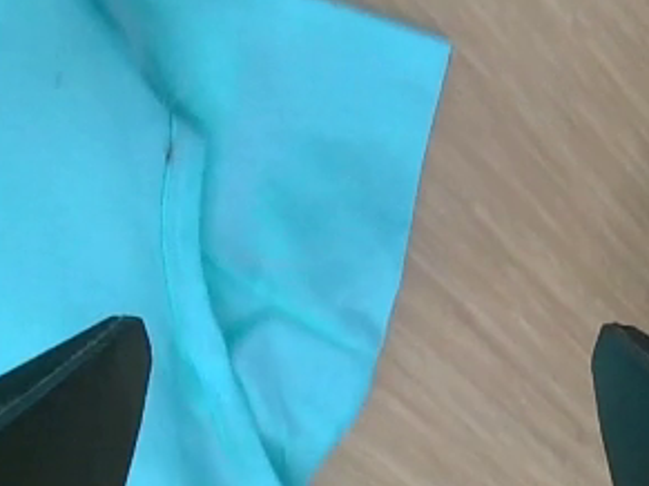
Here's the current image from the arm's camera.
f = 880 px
Operator: Depth estimate for the surface at (101, 25), please. Answer in a sentence.
Robot: The picture puts the surface at (101, 25) at a depth of 11.6 inches.
Operator: Depth estimate for the surface at (315, 464), please. Answer in a sentence.
Robot: The picture puts the surface at (315, 464) at a depth of 14.8 inches.
Operator: Depth estimate for the surface at (632, 426), please. Answer in a sentence.
Robot: The picture puts the surface at (632, 426) at a depth of 4.9 inches.
Operator: Depth estimate for the surface at (612, 286), please. Answer in a sentence.
Robot: The picture puts the surface at (612, 286) at a depth of 16.4 inches.
Operator: Depth estimate for the surface at (81, 23), please. Answer in a sentence.
Robot: The picture puts the surface at (81, 23) at a depth of 11.4 inches.
